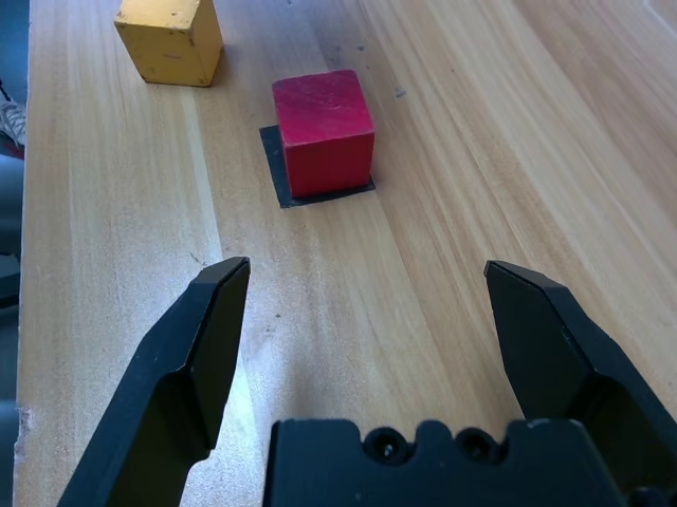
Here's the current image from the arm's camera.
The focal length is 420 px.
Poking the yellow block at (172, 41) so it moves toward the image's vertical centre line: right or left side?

left

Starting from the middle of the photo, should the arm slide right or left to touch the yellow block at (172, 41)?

left

